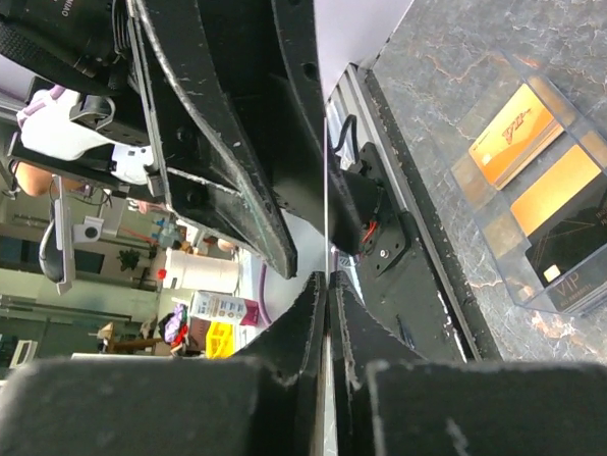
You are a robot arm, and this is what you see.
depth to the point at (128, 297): 4632mm
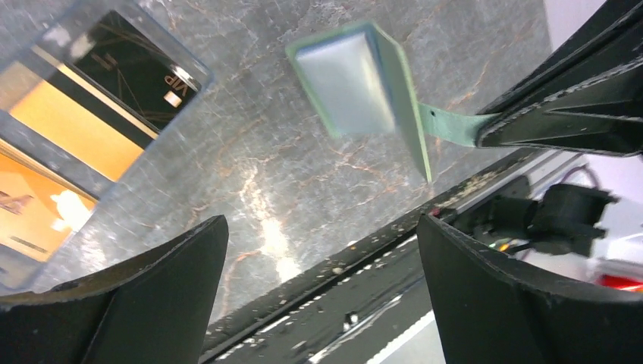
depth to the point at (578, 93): 155mm
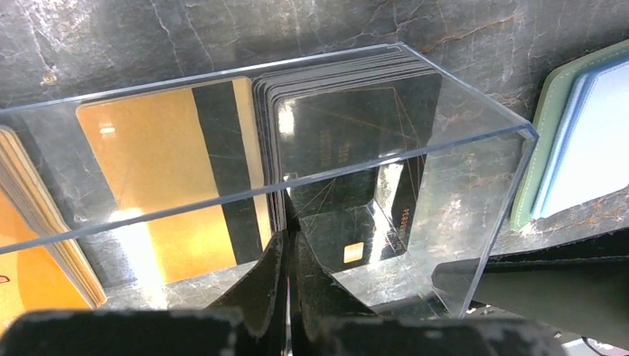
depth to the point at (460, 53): 153mm
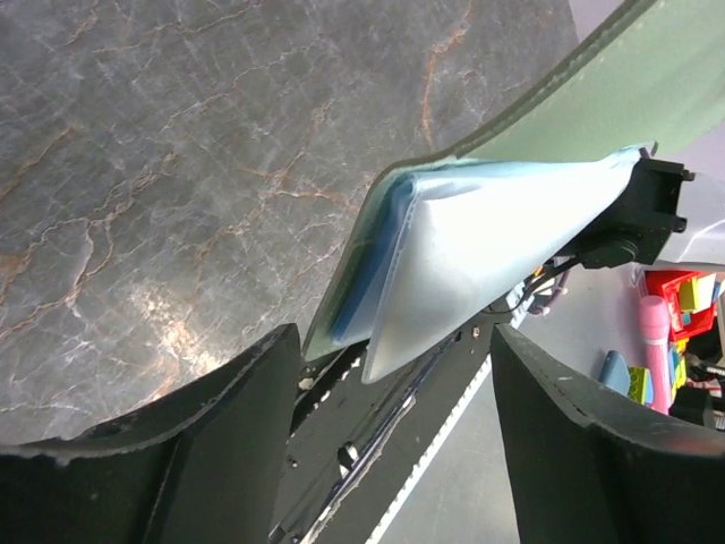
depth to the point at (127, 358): 253mm
